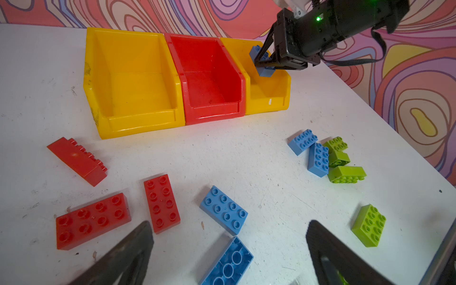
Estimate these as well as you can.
If you wanted to hide one of these under the other, which would go underneath, the yellow bin @ (x=132, y=82) or the blue lego brick @ (x=217, y=205)?

The blue lego brick.

If a gripper can open just wide enough to grasp the studs-up red brick @ (x=165, y=217), can it open wide enough to grasp the yellow bin @ (x=132, y=82)?

No.

Told to pick the object farther right in the photo, which should the robot choose: the red lego @ (x=79, y=159) or the studs-up red brick @ (x=165, y=217)?

The studs-up red brick.

Is a leftward sweep from the image centre the one that risks meeting the red lego @ (x=79, y=159)?

Yes.

